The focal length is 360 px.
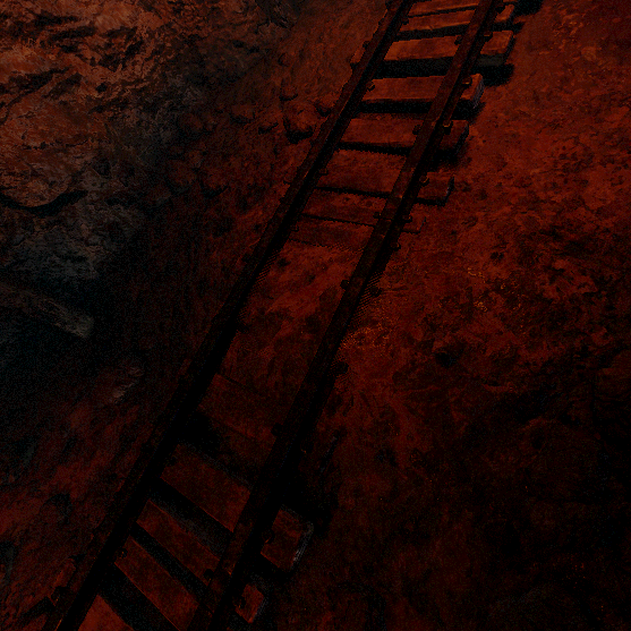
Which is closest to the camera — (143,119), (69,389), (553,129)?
(553,129)

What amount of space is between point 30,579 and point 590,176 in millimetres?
4008

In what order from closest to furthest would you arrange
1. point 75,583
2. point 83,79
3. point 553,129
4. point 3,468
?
1. point 75,583
2. point 553,129
3. point 3,468
4. point 83,79

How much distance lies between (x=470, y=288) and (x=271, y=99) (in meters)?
2.96

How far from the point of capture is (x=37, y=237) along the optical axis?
3.02 meters

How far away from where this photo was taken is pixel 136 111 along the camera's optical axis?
3600 mm

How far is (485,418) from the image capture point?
1573 mm

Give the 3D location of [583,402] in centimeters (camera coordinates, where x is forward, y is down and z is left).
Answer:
(152, 38, -116)

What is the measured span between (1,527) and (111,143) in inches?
121

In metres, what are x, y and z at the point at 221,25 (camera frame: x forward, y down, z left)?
(3.63, -2.90, 0.93)

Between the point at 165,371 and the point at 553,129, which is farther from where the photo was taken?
the point at 165,371

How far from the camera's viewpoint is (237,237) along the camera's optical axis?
103 inches

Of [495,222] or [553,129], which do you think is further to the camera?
[553,129]

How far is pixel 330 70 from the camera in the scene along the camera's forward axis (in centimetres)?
336

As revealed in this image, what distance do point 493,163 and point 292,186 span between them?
4.17ft

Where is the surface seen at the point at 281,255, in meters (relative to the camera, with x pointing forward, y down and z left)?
(2.31, -0.38, 0.21)

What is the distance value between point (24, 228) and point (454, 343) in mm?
3321

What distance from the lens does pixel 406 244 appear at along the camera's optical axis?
2.01 metres

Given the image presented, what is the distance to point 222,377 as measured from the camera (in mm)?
2121

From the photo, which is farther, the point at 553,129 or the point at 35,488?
the point at 35,488

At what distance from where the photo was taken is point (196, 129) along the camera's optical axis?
3.69 m

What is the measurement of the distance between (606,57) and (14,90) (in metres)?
4.19

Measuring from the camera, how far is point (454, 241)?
1.93 metres
